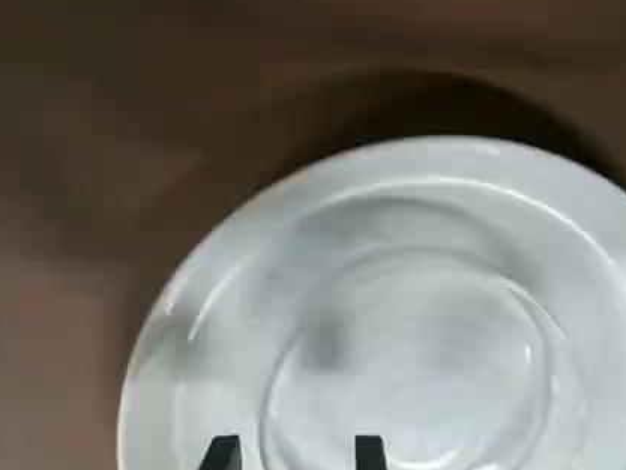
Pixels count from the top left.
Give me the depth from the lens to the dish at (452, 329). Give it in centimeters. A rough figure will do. 18 centimeters
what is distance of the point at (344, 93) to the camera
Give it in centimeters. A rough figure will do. 17 centimeters
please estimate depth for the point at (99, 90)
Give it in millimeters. 166 millimeters
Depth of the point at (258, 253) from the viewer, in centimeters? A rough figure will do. 17 centimeters
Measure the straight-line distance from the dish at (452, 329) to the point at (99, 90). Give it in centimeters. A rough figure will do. 13 centimeters
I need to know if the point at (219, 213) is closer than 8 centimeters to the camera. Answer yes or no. no
